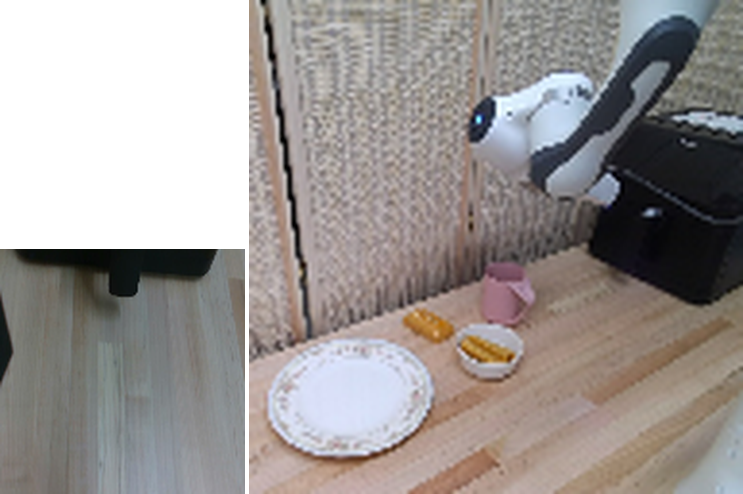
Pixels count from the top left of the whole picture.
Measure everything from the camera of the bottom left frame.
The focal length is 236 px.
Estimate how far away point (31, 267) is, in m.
0.320
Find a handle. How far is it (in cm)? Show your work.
Position in the image: (125, 280)
Edge pixels: (109, 271), (138, 273)
Span in the image = √((138 − 109)² + (273 − 271)²) = 29 px
True span ≈ 3.2 cm
Depth = focal length × true span ÷ span in the image = 236 × 3.2 ÷ 29 = 26.0 cm
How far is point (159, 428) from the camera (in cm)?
27.8
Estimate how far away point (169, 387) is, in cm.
29.6
